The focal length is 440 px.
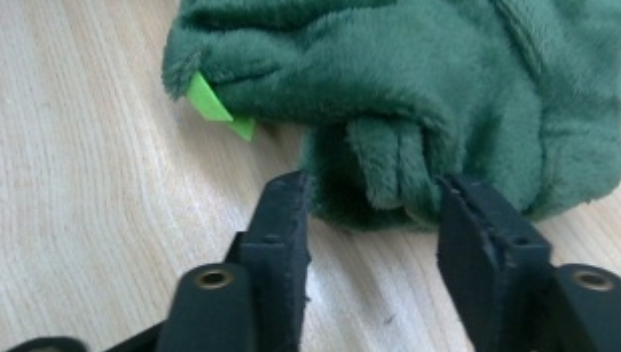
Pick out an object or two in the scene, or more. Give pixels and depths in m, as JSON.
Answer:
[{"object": "small bright green tag", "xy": [212, 105], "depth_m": 0.136}, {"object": "cloth", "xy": [392, 59], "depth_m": 0.125}]

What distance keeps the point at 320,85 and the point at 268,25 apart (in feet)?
0.10

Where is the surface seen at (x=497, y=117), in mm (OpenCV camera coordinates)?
(58, -18, 131)

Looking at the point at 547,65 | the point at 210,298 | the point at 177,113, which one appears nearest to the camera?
the point at 210,298

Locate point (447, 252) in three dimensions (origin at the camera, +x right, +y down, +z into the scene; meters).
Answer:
(0.029, 0.016, 0.092)

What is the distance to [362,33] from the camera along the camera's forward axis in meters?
0.13

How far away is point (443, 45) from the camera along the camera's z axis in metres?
0.13

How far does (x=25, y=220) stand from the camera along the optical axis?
0.14 meters

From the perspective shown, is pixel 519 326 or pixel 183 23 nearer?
pixel 519 326

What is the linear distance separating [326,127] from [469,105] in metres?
0.04

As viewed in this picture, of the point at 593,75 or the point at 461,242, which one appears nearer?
the point at 461,242

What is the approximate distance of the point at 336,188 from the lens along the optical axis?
135 millimetres

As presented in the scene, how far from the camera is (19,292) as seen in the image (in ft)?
0.42

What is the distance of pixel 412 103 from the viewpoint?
0.12m

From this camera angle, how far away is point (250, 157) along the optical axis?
0.500 feet

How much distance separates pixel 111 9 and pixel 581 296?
0.18 metres

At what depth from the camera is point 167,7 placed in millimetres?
172

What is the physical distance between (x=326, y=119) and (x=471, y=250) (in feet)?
0.21
